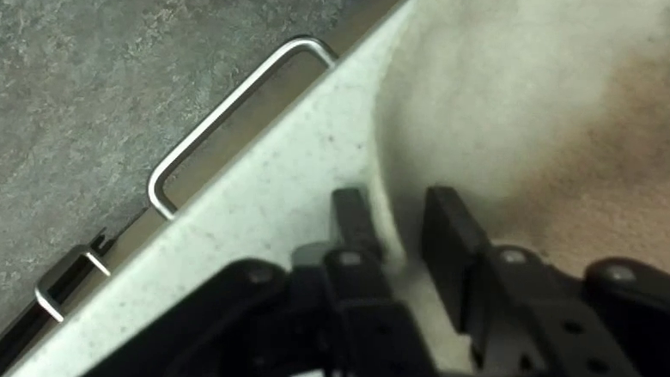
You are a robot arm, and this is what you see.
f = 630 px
Input: Is the spot at pixel 599,340 located more distant from the camera compared to the spot at pixel 554,157? Write 1 for yes and 0 for no.
Output: 0
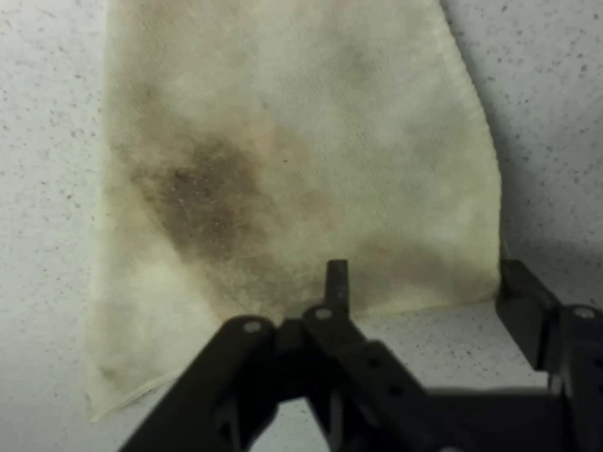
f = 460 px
Input: Is the spot at pixel 22,283 located more distant from the camera compared to the spot at pixel 205,252? Write 1 for yes and 0 for no.
Output: 1
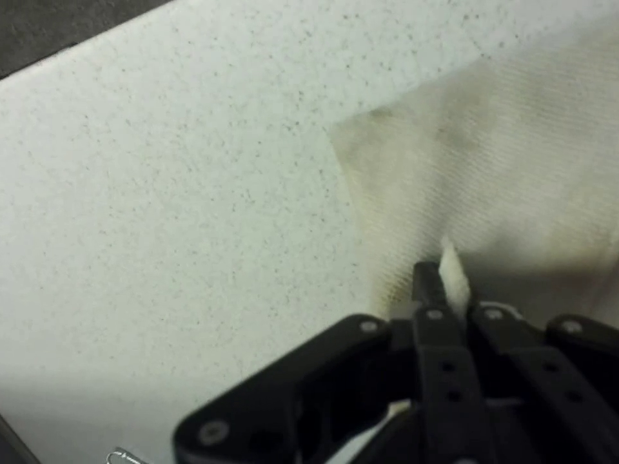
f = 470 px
Input: Is the spot at pixel 165,198 located more distant from the camera compared to the spot at pixel 519,437? Write 1 for yes and 0 for no.
Output: 1
